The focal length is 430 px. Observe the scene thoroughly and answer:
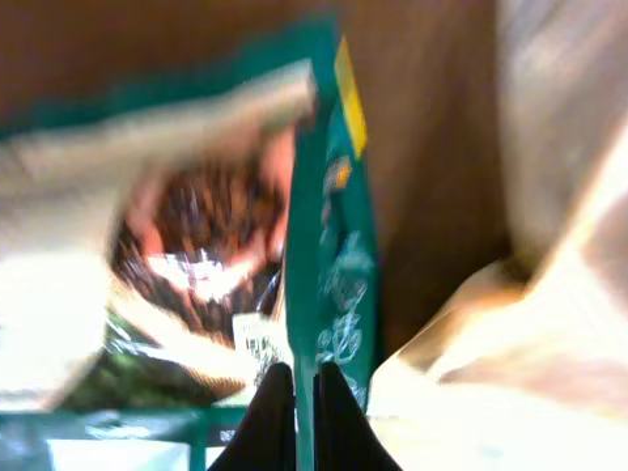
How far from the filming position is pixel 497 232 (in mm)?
156

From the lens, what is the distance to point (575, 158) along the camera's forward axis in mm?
142

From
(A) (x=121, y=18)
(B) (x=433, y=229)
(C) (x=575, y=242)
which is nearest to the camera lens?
(C) (x=575, y=242)

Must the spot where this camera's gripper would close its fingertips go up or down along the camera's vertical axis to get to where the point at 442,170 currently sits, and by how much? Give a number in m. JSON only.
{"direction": "up", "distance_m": 0.058}

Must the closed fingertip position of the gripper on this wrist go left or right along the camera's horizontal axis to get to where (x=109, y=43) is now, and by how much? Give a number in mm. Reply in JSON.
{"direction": "left", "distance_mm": 92}

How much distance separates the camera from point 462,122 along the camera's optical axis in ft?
0.51

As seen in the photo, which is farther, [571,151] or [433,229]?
[433,229]

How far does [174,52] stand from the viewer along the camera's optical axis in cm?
18.3

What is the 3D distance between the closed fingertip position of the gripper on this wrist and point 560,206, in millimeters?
108

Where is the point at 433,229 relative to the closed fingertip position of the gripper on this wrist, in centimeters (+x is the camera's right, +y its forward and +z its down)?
(4.7, 6.8, -3.6)

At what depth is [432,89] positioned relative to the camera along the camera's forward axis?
15.7 cm

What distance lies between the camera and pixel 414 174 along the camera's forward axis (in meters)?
0.16

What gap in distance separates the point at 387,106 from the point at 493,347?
0.10m

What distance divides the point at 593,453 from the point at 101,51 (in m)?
0.26

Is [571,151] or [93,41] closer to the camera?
[571,151]

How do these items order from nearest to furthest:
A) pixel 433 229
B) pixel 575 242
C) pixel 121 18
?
pixel 575 242, pixel 433 229, pixel 121 18

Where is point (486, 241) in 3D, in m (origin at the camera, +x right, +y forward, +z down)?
(0.064, 0.158, 0.002)

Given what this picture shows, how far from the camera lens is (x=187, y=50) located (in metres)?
0.18

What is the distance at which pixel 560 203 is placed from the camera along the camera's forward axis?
14.5cm

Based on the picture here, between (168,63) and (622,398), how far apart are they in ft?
0.71

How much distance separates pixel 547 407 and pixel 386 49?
0.14 m

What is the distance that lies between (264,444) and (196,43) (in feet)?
0.55

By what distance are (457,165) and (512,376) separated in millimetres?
78

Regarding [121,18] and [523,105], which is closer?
[523,105]

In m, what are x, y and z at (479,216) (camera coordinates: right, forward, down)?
(0.062, 0.158, -0.007)

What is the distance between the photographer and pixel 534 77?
14.2 cm

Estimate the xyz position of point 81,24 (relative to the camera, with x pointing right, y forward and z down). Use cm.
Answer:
(-10.7, 19.4, -9.7)
